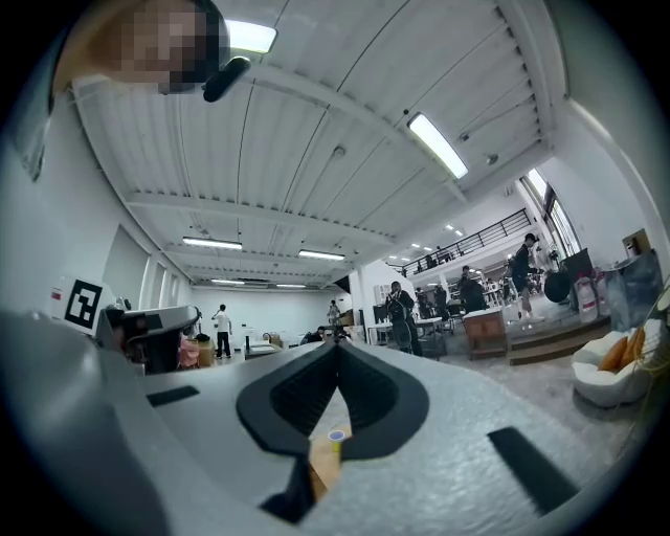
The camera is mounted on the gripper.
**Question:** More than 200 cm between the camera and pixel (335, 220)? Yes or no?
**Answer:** Yes

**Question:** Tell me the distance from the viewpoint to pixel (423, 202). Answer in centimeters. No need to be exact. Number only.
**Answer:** 267

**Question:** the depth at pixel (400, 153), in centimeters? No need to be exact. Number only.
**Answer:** 171

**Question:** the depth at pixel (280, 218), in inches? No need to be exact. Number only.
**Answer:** 99

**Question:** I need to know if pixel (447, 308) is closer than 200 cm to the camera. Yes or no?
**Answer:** No

